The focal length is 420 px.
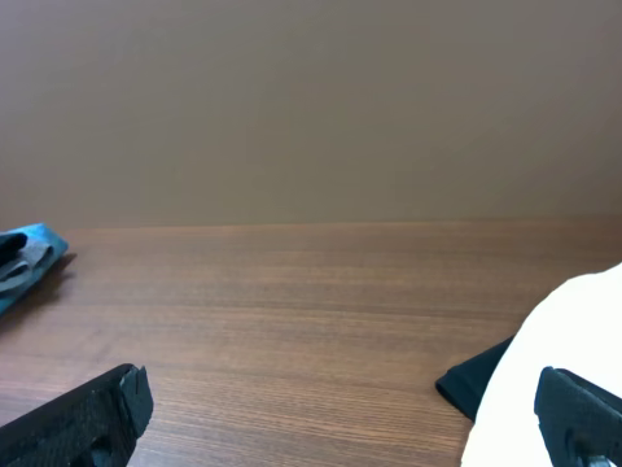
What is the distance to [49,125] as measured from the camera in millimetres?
735

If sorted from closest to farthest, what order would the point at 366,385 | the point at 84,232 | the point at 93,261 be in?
the point at 366,385, the point at 93,261, the point at 84,232

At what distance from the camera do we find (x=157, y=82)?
63.3 cm

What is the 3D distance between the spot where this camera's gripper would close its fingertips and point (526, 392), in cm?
25.8

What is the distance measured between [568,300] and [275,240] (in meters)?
0.395

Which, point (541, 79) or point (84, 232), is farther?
point (84, 232)

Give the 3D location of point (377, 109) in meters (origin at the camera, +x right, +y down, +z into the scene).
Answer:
(0.089, -0.164, 0.552)

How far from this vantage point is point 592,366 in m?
0.307

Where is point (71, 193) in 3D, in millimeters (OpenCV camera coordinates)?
(-433, -72, 796)

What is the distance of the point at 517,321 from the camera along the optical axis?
14.88 inches

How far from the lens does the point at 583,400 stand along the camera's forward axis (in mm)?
75

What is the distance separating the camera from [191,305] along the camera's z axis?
20.02 inches

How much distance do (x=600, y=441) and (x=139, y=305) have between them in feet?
1.729

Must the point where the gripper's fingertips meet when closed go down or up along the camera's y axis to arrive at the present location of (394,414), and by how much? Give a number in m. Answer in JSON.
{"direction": "down", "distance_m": 0.102}

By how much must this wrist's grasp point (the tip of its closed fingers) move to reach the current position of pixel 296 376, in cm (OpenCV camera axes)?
(-2.0, 9.0, 27.3)

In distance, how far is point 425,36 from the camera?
49.1cm

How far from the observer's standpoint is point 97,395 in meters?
0.080

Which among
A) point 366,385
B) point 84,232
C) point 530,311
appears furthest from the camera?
point 84,232

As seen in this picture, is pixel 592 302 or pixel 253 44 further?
pixel 253 44

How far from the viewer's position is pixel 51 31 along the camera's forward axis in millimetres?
648

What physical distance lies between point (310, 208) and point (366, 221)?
0.089m

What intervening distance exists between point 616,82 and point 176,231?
0.664 m

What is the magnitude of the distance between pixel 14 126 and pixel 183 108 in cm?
34.1

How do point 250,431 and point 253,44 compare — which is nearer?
point 250,431

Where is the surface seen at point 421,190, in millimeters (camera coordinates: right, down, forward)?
(158, -62, 587)

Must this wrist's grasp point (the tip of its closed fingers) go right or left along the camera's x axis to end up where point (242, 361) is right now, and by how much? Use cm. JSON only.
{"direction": "left", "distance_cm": 7.0}

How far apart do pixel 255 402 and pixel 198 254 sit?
32.4 cm
